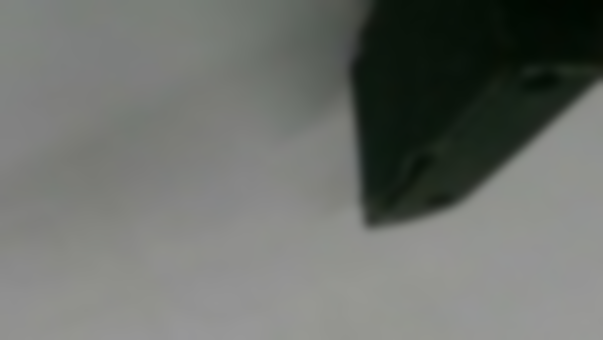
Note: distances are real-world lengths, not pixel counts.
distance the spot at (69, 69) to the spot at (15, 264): 1.3 inches
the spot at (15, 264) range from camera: 4.5 inches
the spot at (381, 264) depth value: 5.0 inches
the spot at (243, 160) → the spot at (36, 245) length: 1.3 inches
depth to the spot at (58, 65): 4.0 inches
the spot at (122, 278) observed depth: 4.7 inches
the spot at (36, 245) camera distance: 4.5 inches
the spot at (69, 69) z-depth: 4.0 inches
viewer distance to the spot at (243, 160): 4.5 inches
